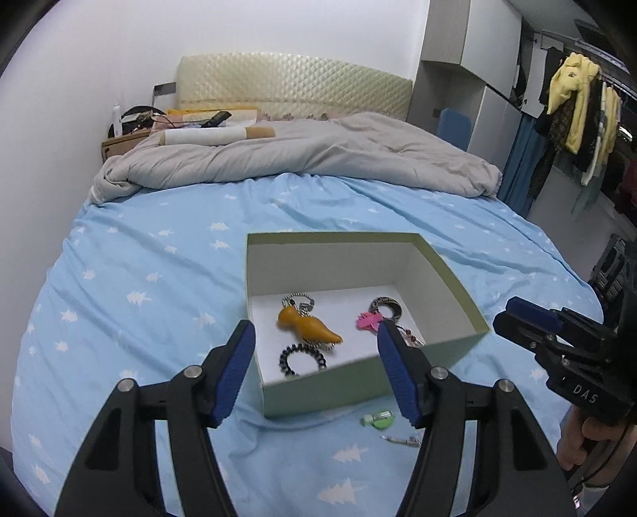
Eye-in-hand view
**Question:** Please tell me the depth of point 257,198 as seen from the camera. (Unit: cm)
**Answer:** 54.9 centimetres

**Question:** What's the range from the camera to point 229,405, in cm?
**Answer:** 7.3 centimetres

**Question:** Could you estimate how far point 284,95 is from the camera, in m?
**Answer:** 1.378 metres

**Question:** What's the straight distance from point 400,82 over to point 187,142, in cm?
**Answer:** 169.9 centimetres

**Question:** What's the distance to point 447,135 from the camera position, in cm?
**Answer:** 142.7 centimetres

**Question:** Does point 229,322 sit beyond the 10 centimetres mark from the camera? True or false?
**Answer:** True

